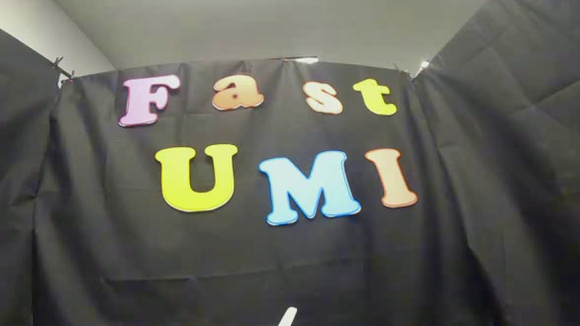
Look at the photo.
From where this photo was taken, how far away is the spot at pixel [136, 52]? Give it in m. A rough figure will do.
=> 2.62
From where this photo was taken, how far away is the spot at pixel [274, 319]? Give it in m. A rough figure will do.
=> 0.92
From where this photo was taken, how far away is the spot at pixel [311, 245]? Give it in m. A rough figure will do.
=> 1.08
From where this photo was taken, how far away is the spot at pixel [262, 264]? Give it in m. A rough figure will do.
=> 1.02
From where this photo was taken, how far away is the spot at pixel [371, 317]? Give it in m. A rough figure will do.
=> 0.98
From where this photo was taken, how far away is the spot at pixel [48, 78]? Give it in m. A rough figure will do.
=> 1.21
